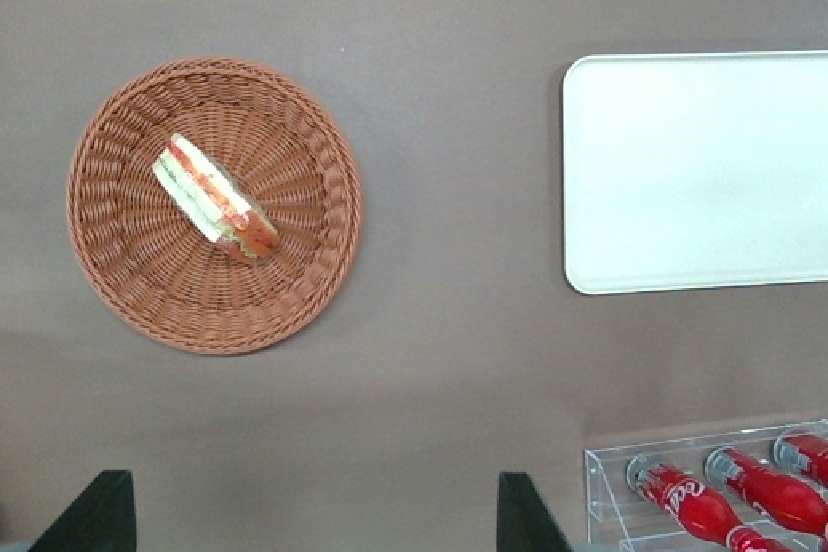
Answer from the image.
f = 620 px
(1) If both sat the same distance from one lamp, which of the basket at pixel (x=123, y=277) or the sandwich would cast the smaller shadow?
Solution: the sandwich
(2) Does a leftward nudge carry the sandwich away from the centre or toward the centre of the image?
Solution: away from the centre
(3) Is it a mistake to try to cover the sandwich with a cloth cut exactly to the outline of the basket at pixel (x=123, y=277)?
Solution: no
